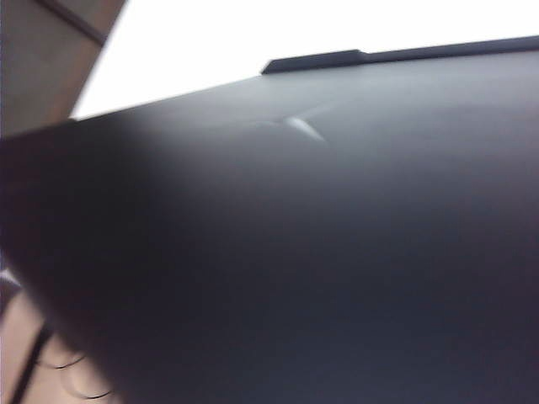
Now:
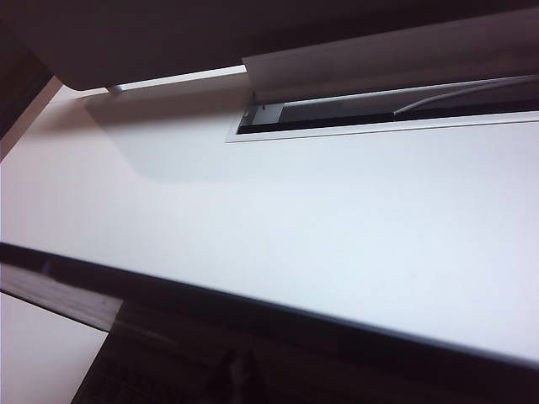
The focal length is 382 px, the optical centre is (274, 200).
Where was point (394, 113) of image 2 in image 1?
out of view
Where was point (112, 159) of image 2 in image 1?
out of view
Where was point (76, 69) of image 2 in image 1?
out of view
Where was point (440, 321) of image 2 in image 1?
out of view
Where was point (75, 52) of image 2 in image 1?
out of view
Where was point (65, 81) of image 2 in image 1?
out of view
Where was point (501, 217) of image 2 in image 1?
out of view
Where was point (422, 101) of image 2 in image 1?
out of view
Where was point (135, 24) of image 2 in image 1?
out of view
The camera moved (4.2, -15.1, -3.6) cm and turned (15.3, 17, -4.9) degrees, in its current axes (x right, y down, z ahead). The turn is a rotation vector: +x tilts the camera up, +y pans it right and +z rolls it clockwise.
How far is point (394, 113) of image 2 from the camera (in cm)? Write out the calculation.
In image 1: out of view, so can't triangulate
Depth by eye ~ 45.9 cm
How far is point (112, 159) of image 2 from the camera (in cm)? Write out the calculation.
In image 1: out of view, so can't triangulate
Depth by eye ~ 62.0 cm
